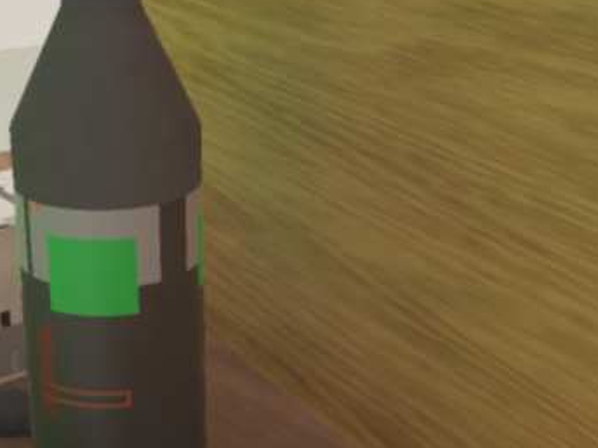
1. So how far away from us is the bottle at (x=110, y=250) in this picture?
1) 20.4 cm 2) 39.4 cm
2)
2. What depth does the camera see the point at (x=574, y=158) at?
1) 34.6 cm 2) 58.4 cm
1)
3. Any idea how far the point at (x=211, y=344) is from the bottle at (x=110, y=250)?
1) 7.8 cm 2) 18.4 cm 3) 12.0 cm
2)
